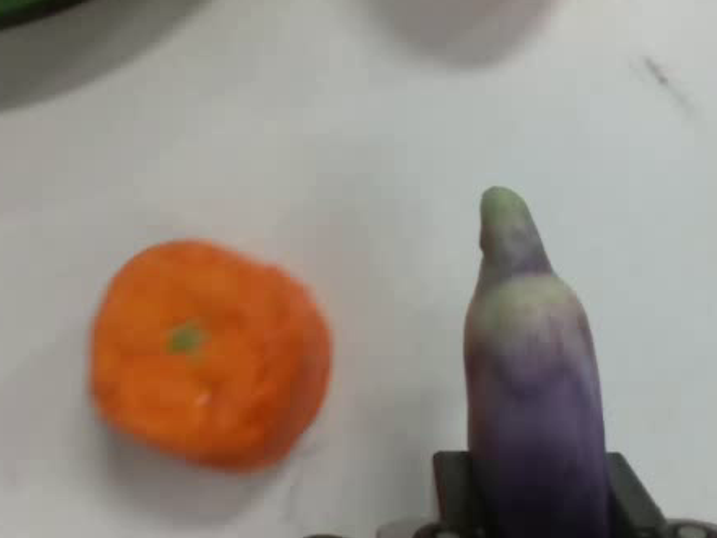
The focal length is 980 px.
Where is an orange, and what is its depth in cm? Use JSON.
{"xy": [211, 352], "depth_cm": 23.5}
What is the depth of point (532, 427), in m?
0.146
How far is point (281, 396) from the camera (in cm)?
23.6
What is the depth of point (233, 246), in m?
0.283
